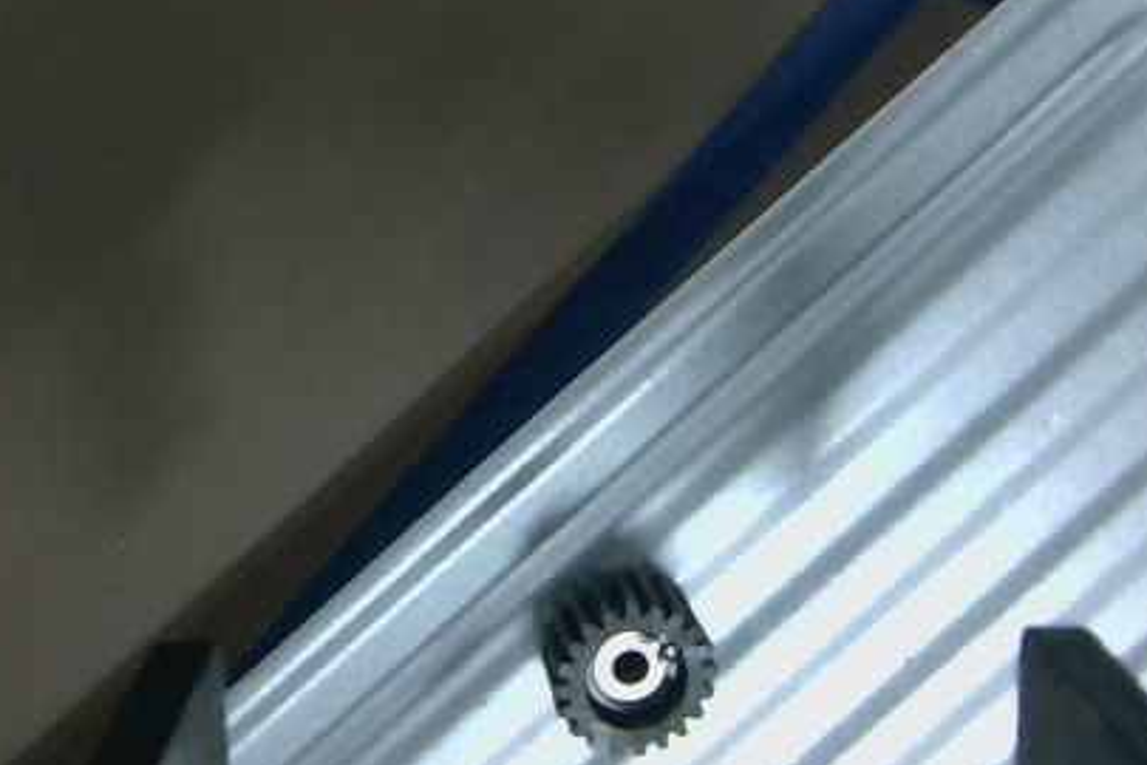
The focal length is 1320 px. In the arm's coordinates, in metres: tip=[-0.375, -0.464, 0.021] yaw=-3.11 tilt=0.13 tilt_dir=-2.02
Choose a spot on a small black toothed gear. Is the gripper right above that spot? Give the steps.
Small black toothed gear: pixel (627, 653)
Going straight down, the gripper lands at: (602, 639)
Offset right in the image ≈ 0.004 m
Offset up in the image ≈ -0.003 m
Image right, in the arm's axes = (cos(yaw), sin(yaw)) = (cos(-3.11), sin(-3.11)) = (-1.000, -0.032)
Image up, in the arm's axes = (-sin(yaw), cos(yaw)) = (0.032, -1.000)
Move = offset right × image right + offset up × image up = 0.004 × (-1.000, -0.032) + (-0.003) × (0.032, -1.000) = (-0.004, 0.003) m
Target = tip + move = (-0.375, -0.464) + (-0.004, 0.003) = (-0.379, -0.461) m
Length of the move = √((-0.004)² + 0.003²) = 0.005 m
Lined up (within 0.02 m)? 0.005 < 0.02, so yes
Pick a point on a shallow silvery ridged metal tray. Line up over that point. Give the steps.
Shallow silvery ridged metal tray: pixel (1060, 355)
Going straight down, the gripper lands at: (602, 639)
Offset right in the image ≈ 0.066 m
Offset up in the image ≈ 0.035 m
Image right, in the arm's axes = (cos(yaw), sin(yaw)) = (cos(-3.11), sin(-3.11)) = (-1.000, -0.032)
Image up, in the arm's axes = (-sin(yaw), cos(yaw)) = (0.032, -1.000)
Move = offset right × image right + offset up × image up = 0.066 × (-1.000, -0.032) + 0.035 × (0.032, -1.000) = (-0.065, -0.037) m
Target = tip + move = (-0.375, -0.464) + (-0.065, -0.037) = (-0.440, -0.501) m
Length of the move = √((-0.065)² + (-0.037)²) = 0.075 m
Lined up to begin with (within 0.02 m)? 0.075 ≥ 0.02, so no
